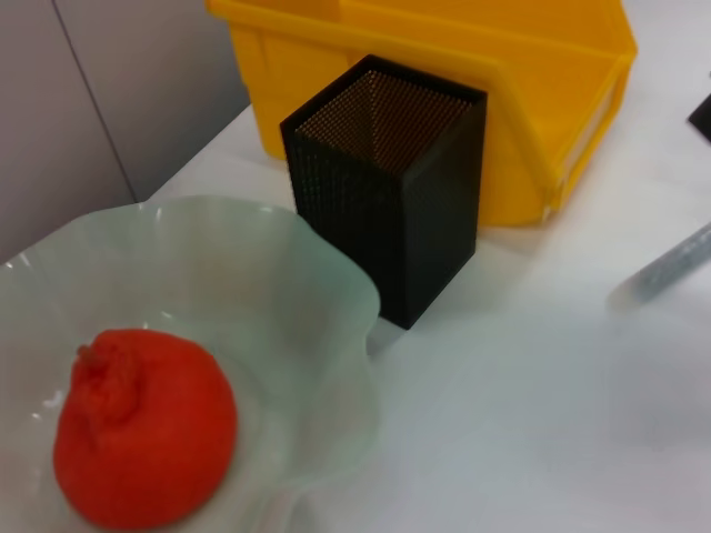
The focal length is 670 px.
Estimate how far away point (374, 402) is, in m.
0.274
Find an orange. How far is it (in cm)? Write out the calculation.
Location: (146, 444)
Edges: (61, 414), (234, 452)
Size in the image = sqrt((234 - 61)^2 + (452 - 414)^2) = 177 px
Physical size: about 7.5 cm
Depth = focal length * physical size / size in the image = 670 * 7.5 / 177 = 28.4 cm
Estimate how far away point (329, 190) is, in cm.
32.4
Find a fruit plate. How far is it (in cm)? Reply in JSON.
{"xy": [284, 283], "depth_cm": 35.1}
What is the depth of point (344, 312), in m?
0.319
